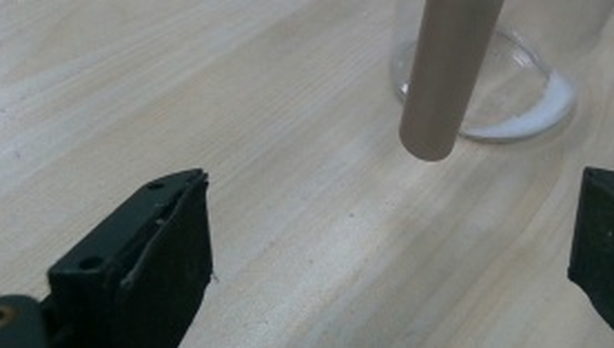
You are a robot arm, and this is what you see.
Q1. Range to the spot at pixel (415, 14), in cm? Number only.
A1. 16.5

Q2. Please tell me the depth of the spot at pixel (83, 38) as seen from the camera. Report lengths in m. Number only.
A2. 0.222

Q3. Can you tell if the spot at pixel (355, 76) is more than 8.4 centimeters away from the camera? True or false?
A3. true

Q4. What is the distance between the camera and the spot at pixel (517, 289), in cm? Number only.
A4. 14.6

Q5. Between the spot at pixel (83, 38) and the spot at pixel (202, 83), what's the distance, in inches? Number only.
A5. 2.5

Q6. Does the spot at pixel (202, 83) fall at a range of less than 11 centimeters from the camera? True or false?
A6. false

